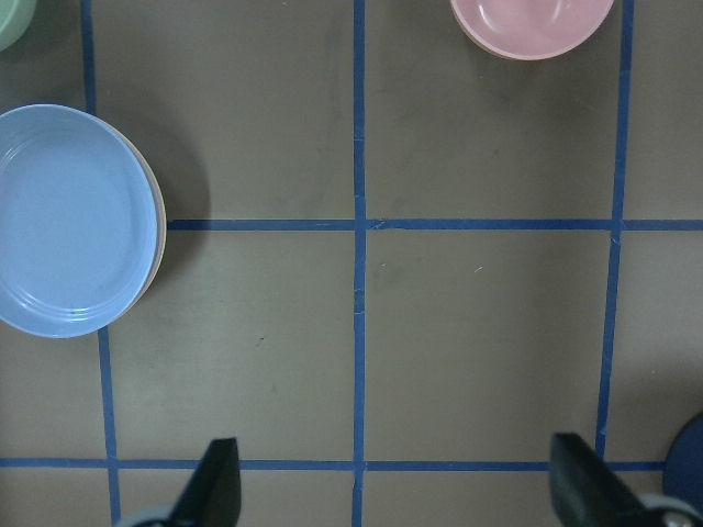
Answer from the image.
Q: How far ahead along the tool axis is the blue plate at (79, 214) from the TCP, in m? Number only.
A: 0.32
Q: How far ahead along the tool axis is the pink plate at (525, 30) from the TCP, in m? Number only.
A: 0.31
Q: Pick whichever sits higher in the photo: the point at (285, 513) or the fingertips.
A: the fingertips
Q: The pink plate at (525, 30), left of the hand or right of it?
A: right
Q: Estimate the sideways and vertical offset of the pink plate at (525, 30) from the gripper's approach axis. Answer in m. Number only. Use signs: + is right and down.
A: (0.14, -0.23)
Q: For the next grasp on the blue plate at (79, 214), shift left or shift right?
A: left
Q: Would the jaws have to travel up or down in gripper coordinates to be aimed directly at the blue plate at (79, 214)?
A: up
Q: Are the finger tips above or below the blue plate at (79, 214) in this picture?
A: below
